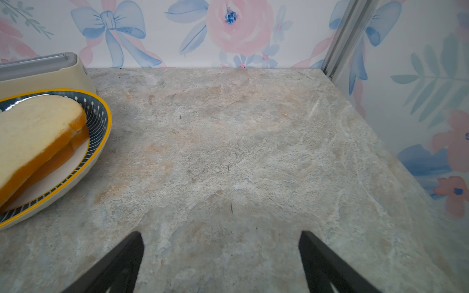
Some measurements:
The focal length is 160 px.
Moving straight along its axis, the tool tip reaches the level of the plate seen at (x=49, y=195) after 0.048 m.
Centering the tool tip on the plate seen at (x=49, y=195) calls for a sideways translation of 0.156 m left.
